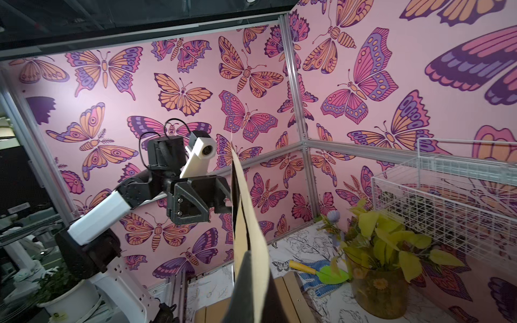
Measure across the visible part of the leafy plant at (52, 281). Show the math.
True span ≈ 10.1 cm
Edges: (48, 273), (60, 295)
Span in pixels = √((60 − 48)² + (295 − 273)²) = 25 px
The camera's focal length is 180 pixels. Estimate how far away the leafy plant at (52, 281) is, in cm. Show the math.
Distance from the camera = focal length × true span ÷ span in pixels = 180 × 10.1 ÷ 25 = 72.7 cm
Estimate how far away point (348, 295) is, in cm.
58.0
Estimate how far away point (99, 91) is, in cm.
66.8
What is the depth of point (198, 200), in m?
0.275
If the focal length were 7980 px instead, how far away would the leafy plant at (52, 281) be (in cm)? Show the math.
Distance from the camera = focal length × true span ÷ span in pixels = 7980 × 10.1 ÷ 25 = 3223.9 cm
